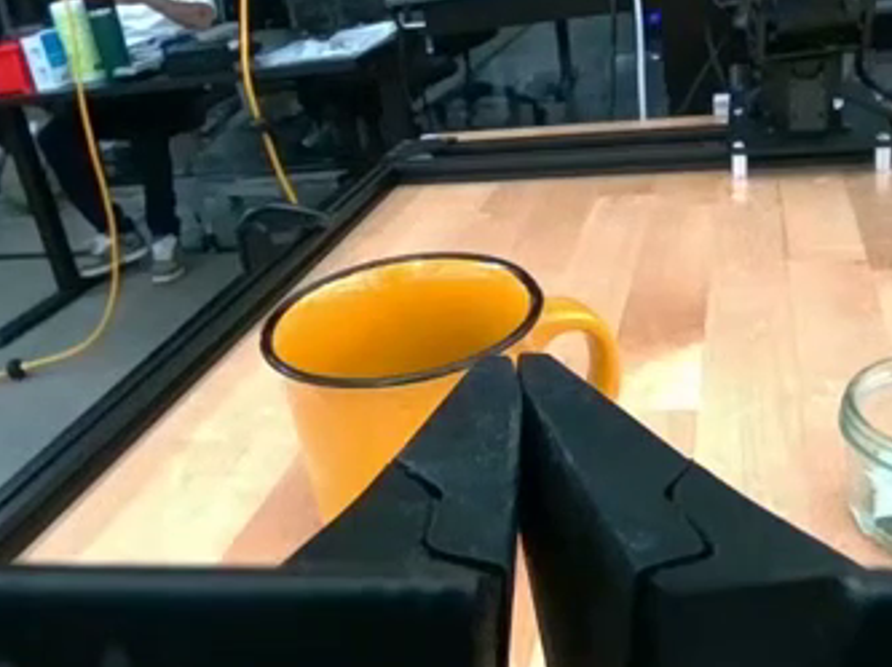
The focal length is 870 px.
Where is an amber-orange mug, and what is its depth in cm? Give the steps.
Location: (376, 338)
Edge pixels: (293, 414), (563, 298)
Size in the image = sqrt((563 - 293)^2 + (414 - 298)^2) = 294 px
Real size: about 12.1 cm
Distance = focal length * real size / size in the image = 870 * 12.1 / 294 = 35.8 cm
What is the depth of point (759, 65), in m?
0.711
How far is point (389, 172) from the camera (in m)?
0.852
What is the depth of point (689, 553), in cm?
6.1
